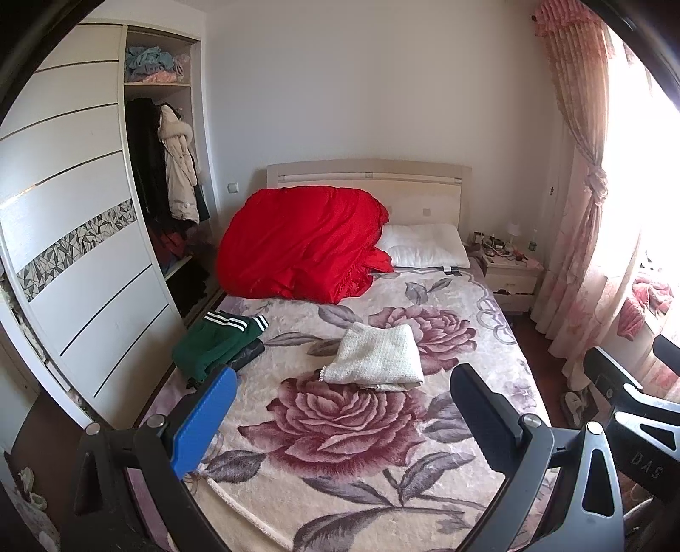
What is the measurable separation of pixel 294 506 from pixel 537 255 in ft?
6.235

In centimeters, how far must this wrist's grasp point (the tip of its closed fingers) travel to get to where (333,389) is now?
64.5

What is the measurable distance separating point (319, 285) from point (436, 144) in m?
1.075

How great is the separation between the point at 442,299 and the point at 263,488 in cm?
95.9

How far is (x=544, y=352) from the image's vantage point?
3.810 ft

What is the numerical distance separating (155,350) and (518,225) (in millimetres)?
2340

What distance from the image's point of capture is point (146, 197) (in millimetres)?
1228

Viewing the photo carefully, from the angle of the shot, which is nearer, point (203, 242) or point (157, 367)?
point (157, 367)

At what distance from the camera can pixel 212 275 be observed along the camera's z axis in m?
1.948

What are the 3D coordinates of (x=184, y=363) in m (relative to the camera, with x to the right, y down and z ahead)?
(-0.512, 0.244, 0.721)

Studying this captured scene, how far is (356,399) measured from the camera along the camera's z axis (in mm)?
690

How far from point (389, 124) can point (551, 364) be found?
5.478 feet

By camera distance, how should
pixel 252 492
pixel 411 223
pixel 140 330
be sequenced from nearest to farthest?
1. pixel 252 492
2. pixel 140 330
3. pixel 411 223

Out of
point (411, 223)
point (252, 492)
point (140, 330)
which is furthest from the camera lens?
point (411, 223)

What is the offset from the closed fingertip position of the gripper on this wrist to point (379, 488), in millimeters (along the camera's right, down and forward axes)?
(89, 419, 332)

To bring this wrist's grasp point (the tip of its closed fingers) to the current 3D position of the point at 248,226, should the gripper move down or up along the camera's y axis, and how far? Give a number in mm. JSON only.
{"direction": "up", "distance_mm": 344}

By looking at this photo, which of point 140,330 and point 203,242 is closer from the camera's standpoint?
point 140,330

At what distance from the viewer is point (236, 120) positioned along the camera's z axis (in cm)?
133.0

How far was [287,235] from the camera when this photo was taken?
1.153 metres

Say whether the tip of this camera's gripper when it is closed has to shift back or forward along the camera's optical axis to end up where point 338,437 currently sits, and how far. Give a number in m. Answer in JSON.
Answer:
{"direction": "forward", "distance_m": 0.457}

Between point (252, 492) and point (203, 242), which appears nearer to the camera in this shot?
point (252, 492)

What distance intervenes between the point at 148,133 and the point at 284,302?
137.4cm

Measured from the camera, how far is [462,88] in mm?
1046

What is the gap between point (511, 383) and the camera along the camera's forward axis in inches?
26.10

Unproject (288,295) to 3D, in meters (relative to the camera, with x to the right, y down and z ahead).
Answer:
(-0.223, 0.025, 1.101)

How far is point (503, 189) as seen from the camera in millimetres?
1338

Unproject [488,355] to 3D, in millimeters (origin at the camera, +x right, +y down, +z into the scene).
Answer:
(512, 229, 777)
